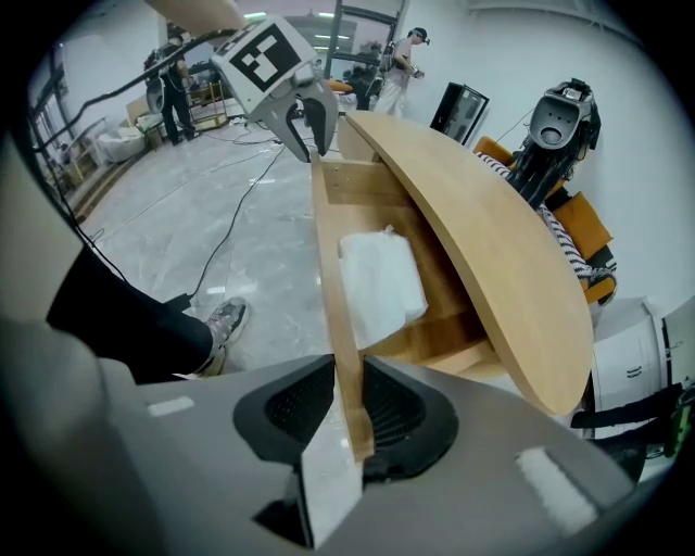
<question>Find which of the spot at pixel (219,317) and the spot at pixel (497,267) lies farther from the camera.</question>
<answer>the spot at pixel (219,317)</answer>
<question>Range to the spot at pixel (291,238)?</question>
<answer>67.3 cm</answer>
<question>Do you think the curved tabletop at (488,249) or the spot at pixel (288,275) is closer to the camera?</question>
<answer>the curved tabletop at (488,249)</answer>
<question>Which is at less depth: the spot at pixel (425,189) or the spot at pixel (417,258)?</question>
<answer>the spot at pixel (425,189)</answer>
<question>Give me the direct distance from the spot at pixel (425,189) to the curved tabletop at (488,249).</question>
<answer>10.3 cm</answer>
